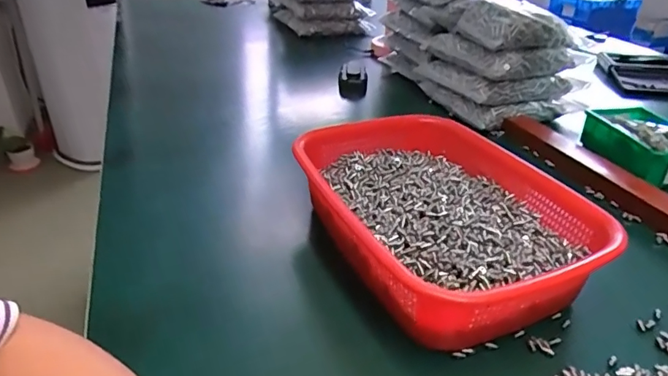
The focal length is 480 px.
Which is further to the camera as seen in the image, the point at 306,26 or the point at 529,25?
the point at 306,26

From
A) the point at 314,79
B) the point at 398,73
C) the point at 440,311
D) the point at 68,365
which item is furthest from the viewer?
the point at 314,79

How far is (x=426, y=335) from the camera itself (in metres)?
0.351

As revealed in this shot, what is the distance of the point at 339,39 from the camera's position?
1196mm

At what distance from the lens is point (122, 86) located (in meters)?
0.925

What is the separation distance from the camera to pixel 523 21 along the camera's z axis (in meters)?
0.657

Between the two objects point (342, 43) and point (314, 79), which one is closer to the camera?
point (342, 43)

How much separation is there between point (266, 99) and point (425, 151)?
94.1 cm

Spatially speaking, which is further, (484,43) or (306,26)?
(306,26)

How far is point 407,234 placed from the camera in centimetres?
40.3

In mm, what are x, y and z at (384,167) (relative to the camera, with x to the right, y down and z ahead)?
(54, -22, 506)

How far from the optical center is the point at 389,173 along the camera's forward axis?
19.55 inches

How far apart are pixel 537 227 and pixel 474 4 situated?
15.94 inches

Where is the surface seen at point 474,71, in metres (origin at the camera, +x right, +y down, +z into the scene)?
(0.209, -0.173, 0.697)

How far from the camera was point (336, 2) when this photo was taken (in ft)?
4.035

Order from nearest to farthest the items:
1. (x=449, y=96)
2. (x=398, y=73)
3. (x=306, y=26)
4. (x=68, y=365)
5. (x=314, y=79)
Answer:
1. (x=68, y=365)
2. (x=449, y=96)
3. (x=398, y=73)
4. (x=306, y=26)
5. (x=314, y=79)

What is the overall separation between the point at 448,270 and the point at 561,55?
1.660 ft

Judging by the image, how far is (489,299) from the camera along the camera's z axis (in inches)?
11.95

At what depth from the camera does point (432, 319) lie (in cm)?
33.3

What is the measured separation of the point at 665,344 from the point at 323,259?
12.50 inches

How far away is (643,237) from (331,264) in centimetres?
33.3

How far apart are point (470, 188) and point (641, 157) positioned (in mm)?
257

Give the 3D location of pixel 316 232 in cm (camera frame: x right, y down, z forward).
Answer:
(-1.8, 4.7, 50.9)
